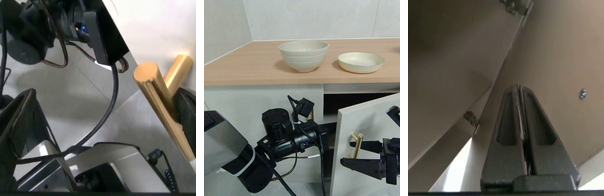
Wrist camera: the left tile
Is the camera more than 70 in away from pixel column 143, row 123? no
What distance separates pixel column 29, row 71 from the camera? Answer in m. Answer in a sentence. In this image, the depth of pixel column 29, row 71 is roughly 0.600 m.
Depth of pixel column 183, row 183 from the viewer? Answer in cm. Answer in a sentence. From the viewpoint of this photo, pixel column 183, row 183 is 62.4 cm away.
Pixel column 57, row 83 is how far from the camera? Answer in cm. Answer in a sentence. From the viewpoint of this photo, pixel column 57, row 83 is 66.9 cm away.
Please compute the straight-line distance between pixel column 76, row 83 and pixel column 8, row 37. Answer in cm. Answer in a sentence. From pixel column 76, row 83 to pixel column 8, row 37 it is 43.3 cm.
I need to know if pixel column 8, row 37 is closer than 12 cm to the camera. no
